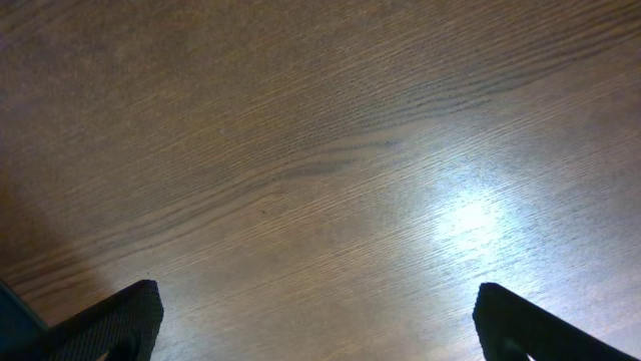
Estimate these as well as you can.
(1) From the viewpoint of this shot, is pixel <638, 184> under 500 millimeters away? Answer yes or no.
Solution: yes
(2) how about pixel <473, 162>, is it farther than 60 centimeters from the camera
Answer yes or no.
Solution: no
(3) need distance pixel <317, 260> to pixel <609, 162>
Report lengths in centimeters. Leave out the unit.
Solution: 26.0
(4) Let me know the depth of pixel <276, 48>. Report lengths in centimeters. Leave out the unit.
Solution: 22.4
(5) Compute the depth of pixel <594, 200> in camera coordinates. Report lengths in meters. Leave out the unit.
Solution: 0.283
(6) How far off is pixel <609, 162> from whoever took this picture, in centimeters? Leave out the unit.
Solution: 27.1
